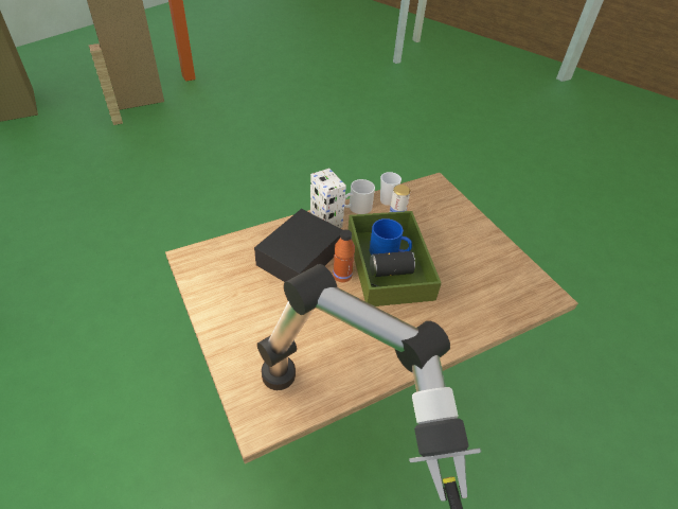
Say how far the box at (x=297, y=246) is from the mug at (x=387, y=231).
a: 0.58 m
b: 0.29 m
b
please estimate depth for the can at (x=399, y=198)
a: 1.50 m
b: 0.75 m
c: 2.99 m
a
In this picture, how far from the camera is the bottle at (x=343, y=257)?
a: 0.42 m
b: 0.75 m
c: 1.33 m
c
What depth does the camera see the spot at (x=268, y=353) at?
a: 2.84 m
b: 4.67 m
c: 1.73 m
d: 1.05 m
d
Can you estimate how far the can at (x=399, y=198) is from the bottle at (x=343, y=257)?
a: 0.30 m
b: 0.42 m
a
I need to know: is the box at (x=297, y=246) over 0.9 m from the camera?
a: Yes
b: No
a
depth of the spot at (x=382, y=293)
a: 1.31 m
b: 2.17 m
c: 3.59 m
a
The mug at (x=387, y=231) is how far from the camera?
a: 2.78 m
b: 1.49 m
b
